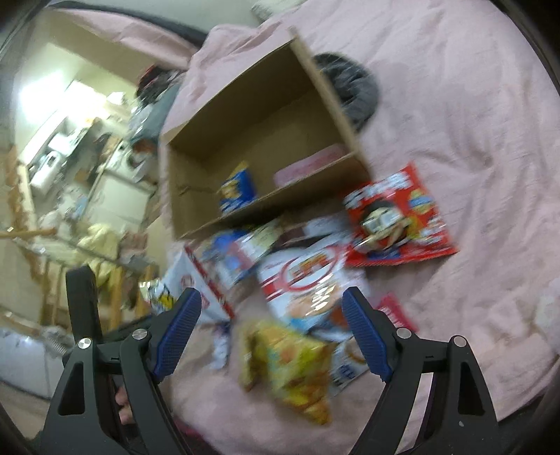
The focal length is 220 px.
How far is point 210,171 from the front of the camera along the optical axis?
0.404m

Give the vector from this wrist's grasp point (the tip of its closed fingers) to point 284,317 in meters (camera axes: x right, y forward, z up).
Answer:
(0.011, 0.063, -0.043)

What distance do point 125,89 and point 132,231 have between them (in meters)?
2.124

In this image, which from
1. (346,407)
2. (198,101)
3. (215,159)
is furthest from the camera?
(198,101)

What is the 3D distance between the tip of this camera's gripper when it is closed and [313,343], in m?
0.048

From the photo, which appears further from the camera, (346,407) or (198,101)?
(198,101)

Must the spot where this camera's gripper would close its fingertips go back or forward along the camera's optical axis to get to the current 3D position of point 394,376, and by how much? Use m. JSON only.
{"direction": "back", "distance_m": 0.078}

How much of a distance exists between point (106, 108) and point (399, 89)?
3.325 meters

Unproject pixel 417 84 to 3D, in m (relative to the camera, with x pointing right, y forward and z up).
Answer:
(0.209, 0.199, 0.213)

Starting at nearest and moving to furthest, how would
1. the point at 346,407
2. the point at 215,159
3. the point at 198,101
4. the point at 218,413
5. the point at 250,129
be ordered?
the point at 346,407, the point at 218,413, the point at 250,129, the point at 215,159, the point at 198,101

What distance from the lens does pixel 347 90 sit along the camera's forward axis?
25.0cm

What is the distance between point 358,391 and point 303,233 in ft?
0.552

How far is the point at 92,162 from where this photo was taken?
2.040m

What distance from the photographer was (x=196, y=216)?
35.1cm

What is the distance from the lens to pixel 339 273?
7.08 inches

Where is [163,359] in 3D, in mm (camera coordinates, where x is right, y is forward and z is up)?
(-41, 64, -48)

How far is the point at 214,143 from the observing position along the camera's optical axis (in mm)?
367

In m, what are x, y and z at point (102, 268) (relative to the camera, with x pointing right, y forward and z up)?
(-1.546, 1.511, -0.328)

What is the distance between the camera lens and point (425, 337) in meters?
0.125

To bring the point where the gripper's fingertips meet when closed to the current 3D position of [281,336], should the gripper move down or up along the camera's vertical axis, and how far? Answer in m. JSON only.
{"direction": "down", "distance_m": 0.047}

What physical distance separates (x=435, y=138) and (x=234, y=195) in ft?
0.929

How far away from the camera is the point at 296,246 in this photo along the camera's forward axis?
0.223 m

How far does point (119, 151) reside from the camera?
221.0 cm

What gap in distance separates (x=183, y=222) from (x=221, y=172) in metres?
0.124

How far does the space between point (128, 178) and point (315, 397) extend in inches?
116.04

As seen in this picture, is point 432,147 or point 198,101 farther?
point 198,101

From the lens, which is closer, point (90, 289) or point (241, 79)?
point (90, 289)
